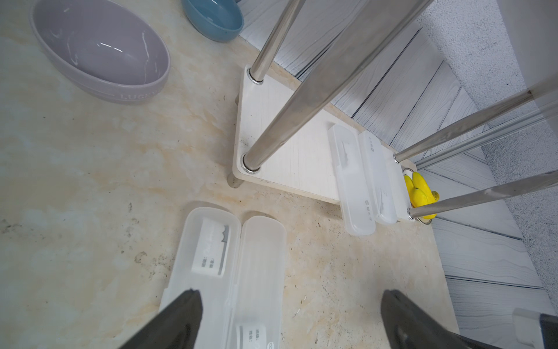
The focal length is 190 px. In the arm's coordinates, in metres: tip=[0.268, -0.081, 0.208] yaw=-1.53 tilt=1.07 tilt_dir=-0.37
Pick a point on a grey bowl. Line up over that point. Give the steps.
Grey bowl: at (103, 47)
Going straight down, the gripper lands at: (191, 291)
Error right in the picture: about -0.162 m
Error up in the picture: about 0.257 m
Picture right, in the arm's axes = (cos(yaw), sin(yaw)) = (cos(-1.53), sin(-1.53)) = (0.041, -0.999)
Picture up, in the arm's axes = (-sin(yaw), cos(yaw)) = (0.999, 0.041)
Move = error right * picture right + error up * picture up = -0.162 * (0.041, -0.999) + 0.257 * (0.999, 0.041) = (0.250, 0.172) m
Goal = tip + move = (0.268, -0.081) + (0.250, 0.172) = (0.518, 0.091) m
Length of the move = sqrt(0.250^2 + 0.172^2) = 0.303 m
Lined up before moving (within 0.02 m)? 0.303 >= 0.02, so no
